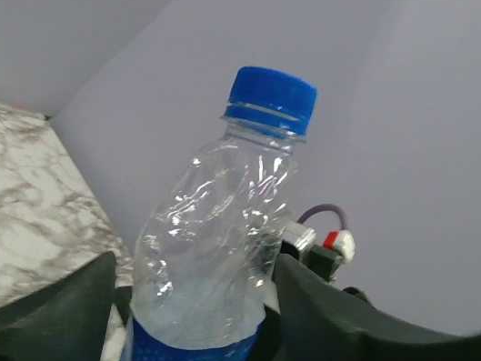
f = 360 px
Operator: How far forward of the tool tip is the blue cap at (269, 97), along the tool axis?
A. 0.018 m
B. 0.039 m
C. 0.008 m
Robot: B
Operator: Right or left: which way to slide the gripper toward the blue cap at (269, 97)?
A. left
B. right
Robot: B
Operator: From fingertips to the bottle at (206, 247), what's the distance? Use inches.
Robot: 0.5 in
